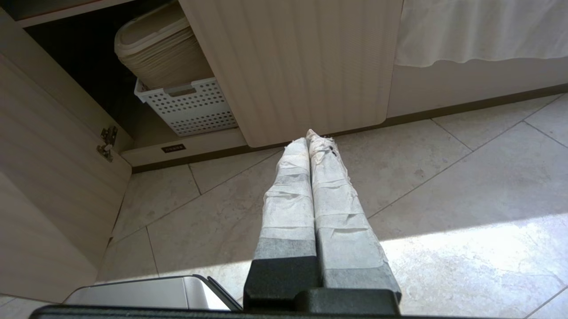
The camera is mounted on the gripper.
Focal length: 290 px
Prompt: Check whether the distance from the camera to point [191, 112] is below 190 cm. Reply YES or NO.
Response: YES

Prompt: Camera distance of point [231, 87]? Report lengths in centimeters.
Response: 69.1 cm

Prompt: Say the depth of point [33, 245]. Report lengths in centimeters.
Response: 61.3 cm

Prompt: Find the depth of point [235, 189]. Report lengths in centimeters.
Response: 87.5 cm

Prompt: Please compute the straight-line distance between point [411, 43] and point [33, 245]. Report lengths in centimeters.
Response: 94.8 cm

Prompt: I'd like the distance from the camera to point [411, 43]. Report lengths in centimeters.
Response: 64.0 cm

